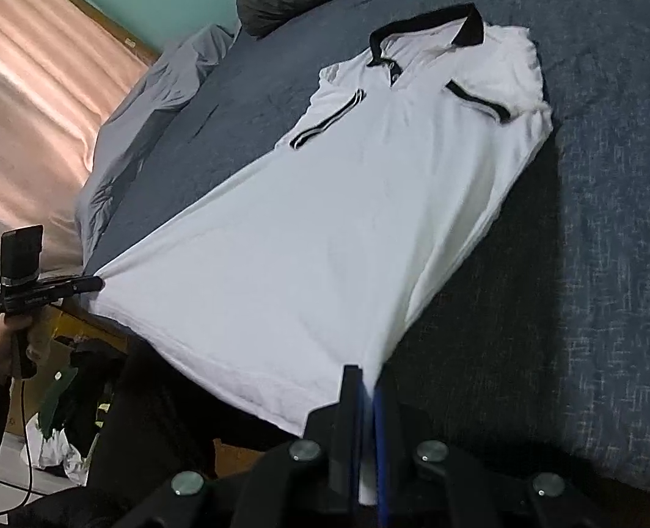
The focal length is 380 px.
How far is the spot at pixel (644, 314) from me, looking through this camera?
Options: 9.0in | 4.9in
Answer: 9.0in
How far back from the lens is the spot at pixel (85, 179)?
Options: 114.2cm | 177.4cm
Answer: 177.4cm
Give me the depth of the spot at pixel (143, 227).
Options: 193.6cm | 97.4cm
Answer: 97.4cm
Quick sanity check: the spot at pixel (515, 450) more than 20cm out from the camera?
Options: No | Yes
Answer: Yes
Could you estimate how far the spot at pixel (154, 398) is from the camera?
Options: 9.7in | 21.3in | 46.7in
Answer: 21.3in
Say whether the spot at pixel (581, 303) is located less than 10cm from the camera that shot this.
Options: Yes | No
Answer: No
